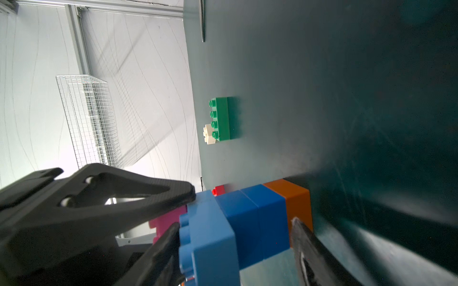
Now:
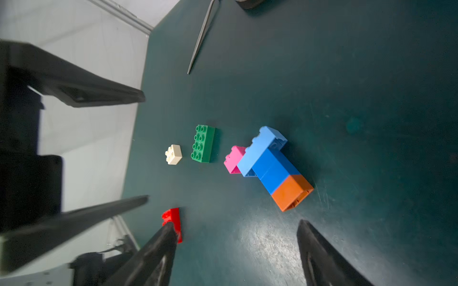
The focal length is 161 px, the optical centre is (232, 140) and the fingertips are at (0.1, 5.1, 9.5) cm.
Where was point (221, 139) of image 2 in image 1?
[239, 108]
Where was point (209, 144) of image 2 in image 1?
[224, 118]
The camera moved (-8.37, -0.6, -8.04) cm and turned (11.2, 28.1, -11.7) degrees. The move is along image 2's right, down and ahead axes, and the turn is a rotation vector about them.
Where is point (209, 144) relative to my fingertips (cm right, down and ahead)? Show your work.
Match in image 1: (224, 118)
Lens distortion: small
With the camera's turn undone = (224, 118) rotated by (-11.2, -28.1, 11.7) degrees = (139, 139)
Shift in x = 139 - 209 = -70 px
Pixels from centre = 139 - 232 = -93 px
Depth = (focal length * move right - pixels from centre * move ahead) / shift = (161 * (-8.37) - (-93) * (-8.04)) / (-70) = (-1347.57 - 747.72) / (-70) = -2095.29 / (-70) = 29.9 cm
Right of the camera = (x - centre x) * depth / focal length = (209 - 232) * 29.9 / 161 = -4.3 cm
Down from the camera = (y - centre y) * depth / focal length = (144 - 140) * 29.9 / 161 = 0.7 cm
Offset = (right, down, depth) - fingertips = (-4.3, 0.7, 29.9) - (0.1, 5.1, 9.5) = (-4.4, -4.4, 20.4) cm
Between the fingers? no
